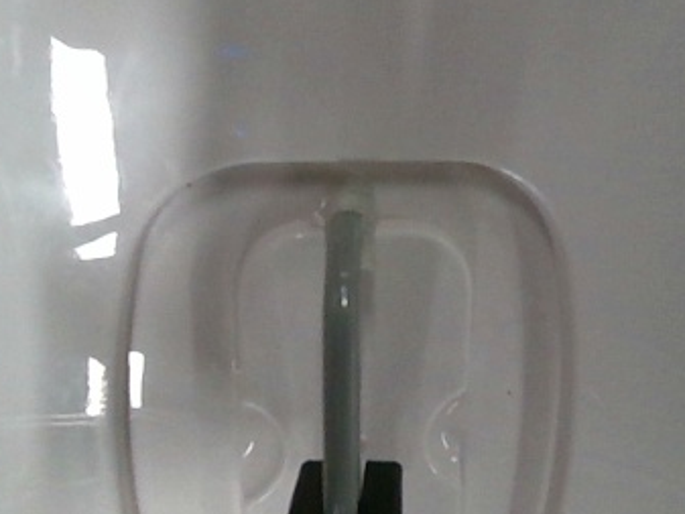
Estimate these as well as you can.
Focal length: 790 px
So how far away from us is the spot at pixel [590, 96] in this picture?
255 mm
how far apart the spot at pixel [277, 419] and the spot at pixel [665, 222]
151 mm
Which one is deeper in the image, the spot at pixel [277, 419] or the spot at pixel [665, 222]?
the spot at pixel [665, 222]
